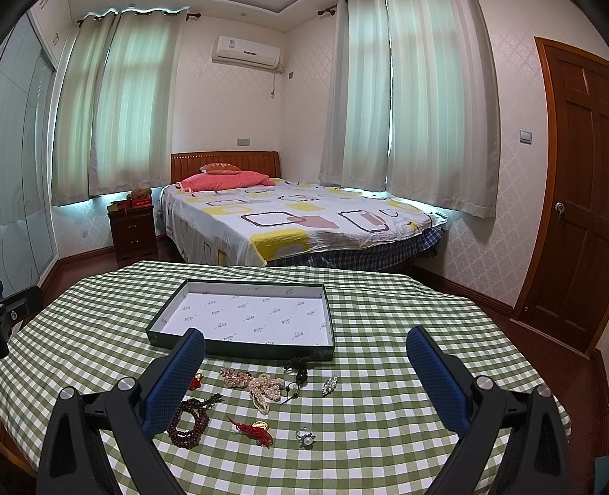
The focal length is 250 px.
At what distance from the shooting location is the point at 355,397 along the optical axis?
0.303 meters

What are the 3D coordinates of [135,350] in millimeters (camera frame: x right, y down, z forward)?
(-309, 182, 347)

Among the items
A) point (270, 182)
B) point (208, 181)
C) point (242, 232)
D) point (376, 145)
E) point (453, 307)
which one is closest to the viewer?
point (453, 307)

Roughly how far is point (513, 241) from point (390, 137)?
1235mm

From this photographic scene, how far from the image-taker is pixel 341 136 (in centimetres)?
214.1

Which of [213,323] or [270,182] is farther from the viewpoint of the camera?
[270,182]

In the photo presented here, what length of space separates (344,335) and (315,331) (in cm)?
5.6

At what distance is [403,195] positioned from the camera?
1775mm

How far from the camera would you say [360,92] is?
185.8cm

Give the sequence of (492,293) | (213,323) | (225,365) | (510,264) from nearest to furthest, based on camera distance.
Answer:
(225,365) → (213,323) → (510,264) → (492,293)

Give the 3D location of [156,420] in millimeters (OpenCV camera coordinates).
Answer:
(-49, 56, 57)

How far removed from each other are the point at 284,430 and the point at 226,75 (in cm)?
323.4

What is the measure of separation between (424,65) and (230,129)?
2.198 meters

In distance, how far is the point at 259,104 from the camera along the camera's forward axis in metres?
2.740

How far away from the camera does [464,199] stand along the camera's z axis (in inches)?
56.09

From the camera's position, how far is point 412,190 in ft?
5.584

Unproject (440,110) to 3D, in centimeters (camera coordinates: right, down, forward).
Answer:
(93.8, -96.7, 135.3)

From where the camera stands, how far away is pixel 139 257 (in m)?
1.999

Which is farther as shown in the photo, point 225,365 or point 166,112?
point 166,112

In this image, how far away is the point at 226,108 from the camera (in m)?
2.516

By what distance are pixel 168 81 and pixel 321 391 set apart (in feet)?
9.300

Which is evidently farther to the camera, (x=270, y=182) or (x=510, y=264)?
(x=270, y=182)

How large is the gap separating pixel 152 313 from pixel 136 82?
2604 mm
